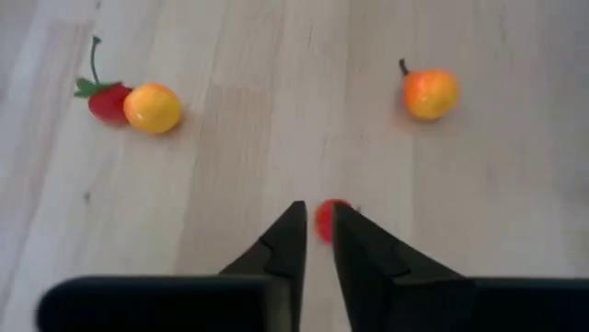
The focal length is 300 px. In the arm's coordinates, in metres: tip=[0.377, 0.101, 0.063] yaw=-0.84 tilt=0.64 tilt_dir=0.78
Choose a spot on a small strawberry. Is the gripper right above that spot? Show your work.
Small strawberry: at (105, 95)
Going straight down, the gripper lands at: (314, 229)
Error right in the picture ≈ -0.130 m
Error up in the picture ≈ 0.079 m
Picture right, in the arm's axes = (cos(yaw), sin(yaw)) = (cos(-0.84), sin(-0.84)) = (0.667, -0.745)
Picture up, in the arm's axes = (-sin(yaw), cos(yaw)) = (0.745, 0.667)
Move = error right * picture right + error up * picture up = -0.130 * (0.667, -0.745) + 0.079 * (0.745, 0.667) = (-0.028, 0.150) m
Target = tip + move = (0.377, 0.101) + (-0.028, 0.150) = (0.349, 0.251) m
Distance to move = sqrt((-0.028)^2 + 0.150^2) = 0.153 m
Lined up (within 0.02 m)? 0.153 >= 0.02, so no
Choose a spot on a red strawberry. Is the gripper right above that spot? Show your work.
Red strawberry: at (324, 212)
Going straight down, the gripper lands at: (314, 229)
Error right in the picture ≈ 0.007 m
Error up in the picture ≈ 0.010 m
Picture right, in the arm's axes = (cos(yaw), sin(yaw)) = (cos(-0.84), sin(-0.84)) = (0.667, -0.745)
Picture up, in the arm's axes = (-sin(yaw), cos(yaw)) = (0.745, 0.667)
Move = error right * picture right + error up * picture up = 0.007 * (0.667, -0.745) + 0.010 * (0.745, 0.667) = (0.012, 0.001) m
Target = tip + move = (0.377, 0.101) + (0.012, 0.001) = (0.389, 0.102) m
Distance to move = sqrt(0.012^2 + 0.001^2) = 0.012 m
Lined up (within 0.02 m)? 0.012 < 0.02, so yes
